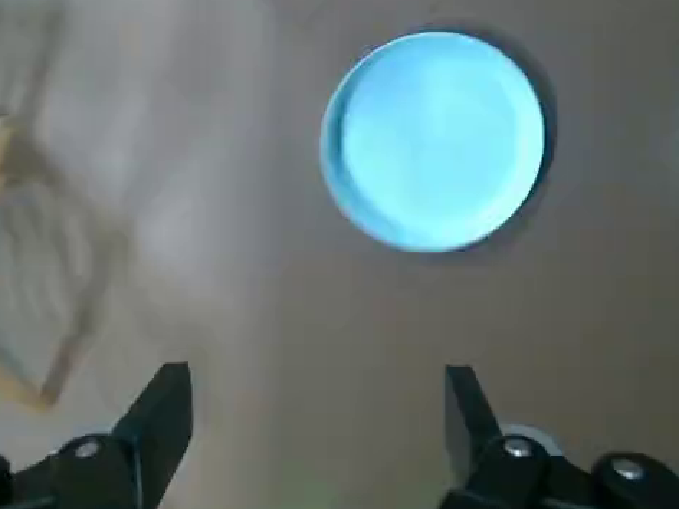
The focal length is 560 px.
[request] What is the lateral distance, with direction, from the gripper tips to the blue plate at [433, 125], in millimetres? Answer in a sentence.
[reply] Compared with the fingertips, the blue plate at [433, 125] sits off to the side by 78 mm right.
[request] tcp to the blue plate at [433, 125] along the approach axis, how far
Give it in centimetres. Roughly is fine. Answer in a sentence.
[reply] Measured along the approach axis, the fingertips are short of the blue plate at [433, 125] by 33 cm.
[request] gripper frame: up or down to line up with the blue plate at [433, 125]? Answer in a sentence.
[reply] To aim directly at the blue plate at [433, 125], the end effector must shift, in its own frame, up.
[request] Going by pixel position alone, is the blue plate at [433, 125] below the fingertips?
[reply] No.
